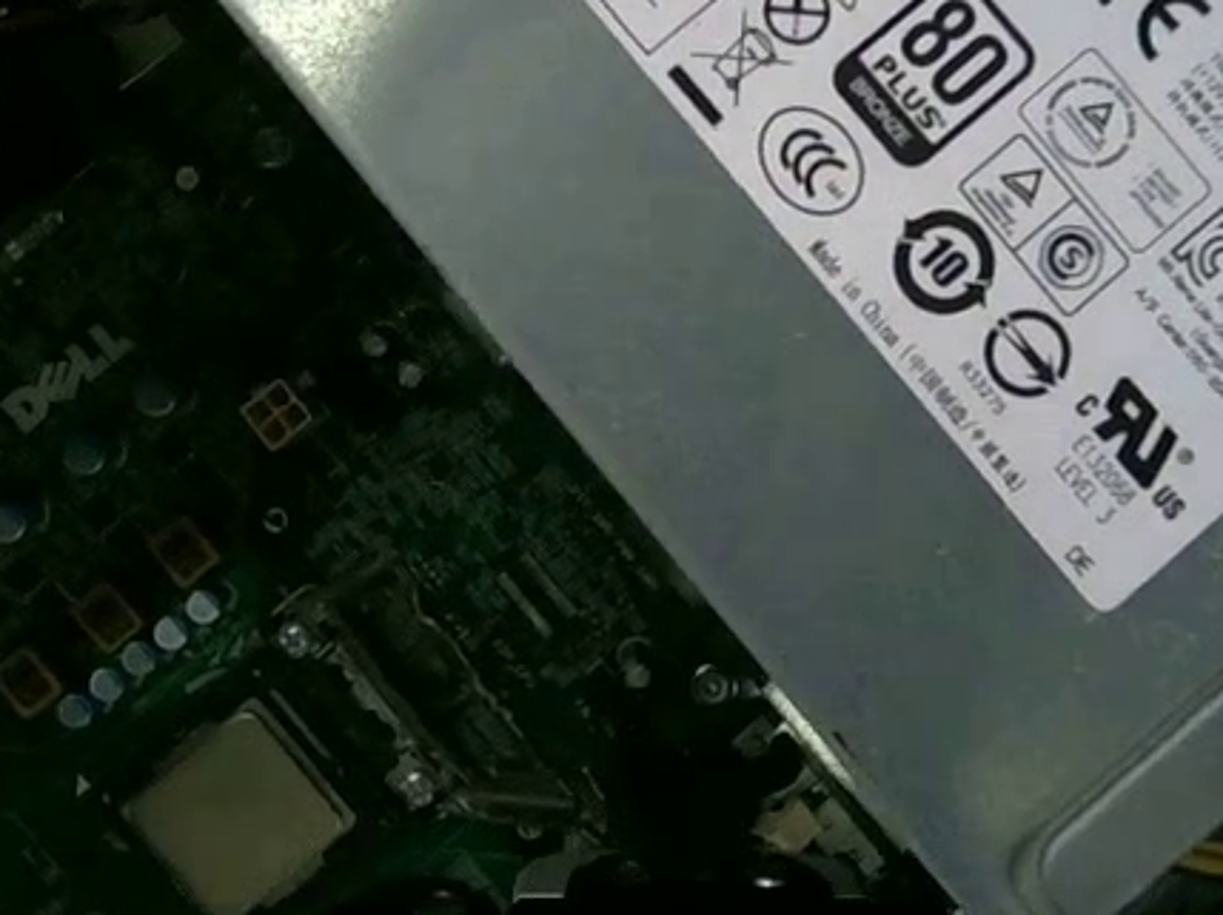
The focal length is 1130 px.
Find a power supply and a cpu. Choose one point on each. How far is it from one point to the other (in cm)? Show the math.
Power supply: at (831, 198), depth ≈ 7.5 cm
Cpu: at (232, 813), depth ≈ 20.6 cm
Difference across the image ≈ 12.8 cm
Depth difference = 20.6 − 7.5 = 13.1 cm
Total distance = √(difference across the image² + depth difference²) = √(12.8² + 13.1²) = 18.3 cm
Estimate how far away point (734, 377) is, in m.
0.075
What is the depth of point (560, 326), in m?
0.075
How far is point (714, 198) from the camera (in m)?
0.075
